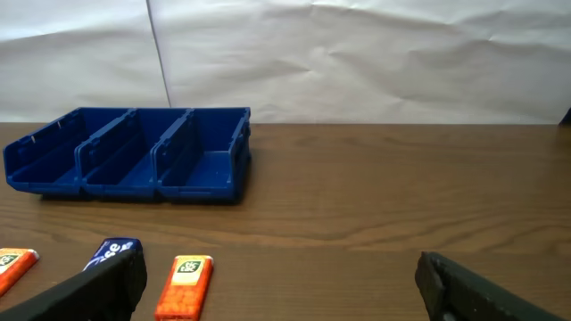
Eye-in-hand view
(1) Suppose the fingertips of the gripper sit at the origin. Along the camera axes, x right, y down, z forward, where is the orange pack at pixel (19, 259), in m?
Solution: (-0.269, 0.067, 0.195)
